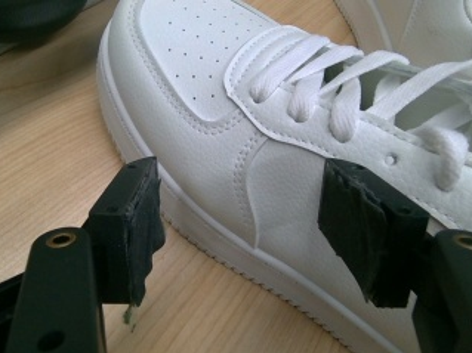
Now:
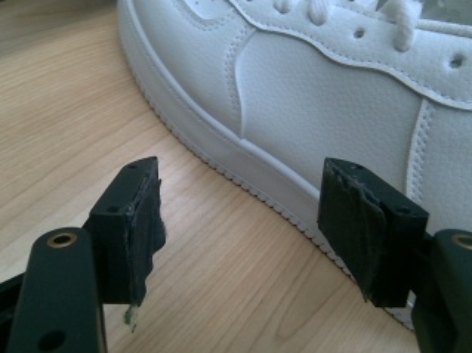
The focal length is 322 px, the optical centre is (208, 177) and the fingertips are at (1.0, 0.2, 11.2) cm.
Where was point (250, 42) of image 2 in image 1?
[262, 151]
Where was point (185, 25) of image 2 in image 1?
[184, 127]
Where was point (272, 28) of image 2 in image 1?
[288, 140]
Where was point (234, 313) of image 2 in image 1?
out of view
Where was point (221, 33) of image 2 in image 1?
[226, 139]
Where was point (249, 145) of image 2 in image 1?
[264, 255]
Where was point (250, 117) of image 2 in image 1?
[265, 231]
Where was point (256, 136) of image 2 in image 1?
[272, 248]
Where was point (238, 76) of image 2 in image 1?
[250, 188]
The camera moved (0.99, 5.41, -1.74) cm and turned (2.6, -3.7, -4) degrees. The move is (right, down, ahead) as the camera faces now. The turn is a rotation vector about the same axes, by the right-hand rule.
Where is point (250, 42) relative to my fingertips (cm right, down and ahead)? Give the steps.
Same point in image 1: (262, 151)
Lens distortion: small
Corrected for the turn = (262, 151) rotated by (-2.6, 3.7, 4) degrees = (285, 170)
Disparity in y = 170 - 42 = 128 px
Pixels from centre = 170 - 177 = -7 px
Depth = (focal length · move down - pixels from centre · move ahead) / disparity = (322 · 5.41 - (-7) · (-1.74)) / 128 = (1742.02 - 12.18) / 128 = 1729.84 / 128 = 13.5 cm
Right of the camera = (x - centre x) · depth / focal length = (250 - 208) · 13.5 / 322 = 1.8 cm
Down from the camera = (y - centre y) · depth / focal length = (42 - 177) · 13.5 / 322 = -5.7 cm
From the fingertips = (right, down, depth) - fingertips = (1.8, -5.7, 13.5) - (1.0, 0.2, 11.2) = (0.8, -5.9, 2.3) cm
Between the fingers? no
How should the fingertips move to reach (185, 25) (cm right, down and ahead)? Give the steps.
Same point in image 1: (184, 127)
Lens distortion: small
Corrected for the turn = (184, 127) rotated by (-2.6, 3.7, 4) degrees = (208, 141)
Disparity in y = 141 - 25 = 116 px
Pixels from centre = 141 - 177 = -36 px
Depth = (focal length · move down - pixels from centre · move ahead) / disparity = (322 · 5.41 - (-36) · (-1.74)) / 116 = (1742.02 - 62.64) / 116 = 1679.38 / 116 = 14.5 cm
Right of the camera = (x - centre x) · depth / focal length = (185 - 208) · 14.5 / 322 = -1.0 cm
Down from the camera = (y - centre y) · depth / focal length = (25 - 177) · 14.5 / 322 = -6.8 cm
From the fingertips = (right, down, depth) - fingertips = (-1.0, -6.8, 14.5) - (1.0, 0.2, 11.2) = (-2.0, -7.0, 3.3) cm
Between the fingers? no
